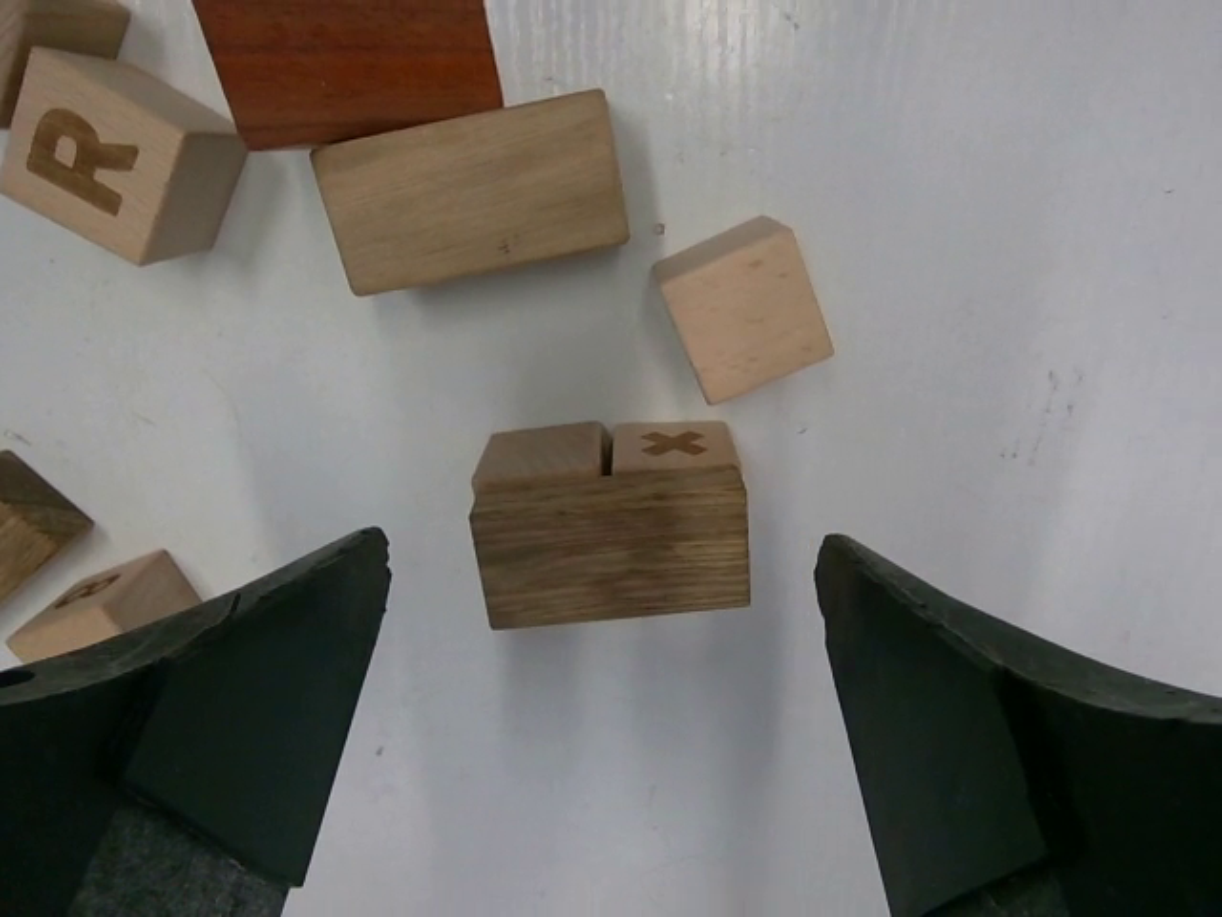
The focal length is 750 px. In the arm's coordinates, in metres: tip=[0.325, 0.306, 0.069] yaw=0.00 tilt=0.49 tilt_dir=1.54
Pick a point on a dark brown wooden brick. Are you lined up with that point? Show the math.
Dark brown wooden brick: at (611, 551)
Where the gripper would land: (600, 519)
Gap right in the image: about 0.003 m
Gap up in the image: about -0.008 m
Image right, in the arm's axes = (cos(yaw), sin(yaw)) = (cos(0.00), sin(0.00)) = (1.000, 0.000)
Image up, in the arm's axes = (-sin(yaw), cos(yaw)) = (0.000, 1.000)
Move = gap right * image right + gap up * image up = 0.003 * (1.000, 0.000) + (-0.008) * (0.000, 1.000) = (0.003, -0.008) m
Goal = tip + move = (0.325, 0.306) + (0.003, -0.008) = (0.328, 0.298) m
Distance to move = sqrt(0.003^2 + (-0.008)^2) = 0.009 m
Lined up (within 0.02 m)? 0.009 < 0.02, so yes
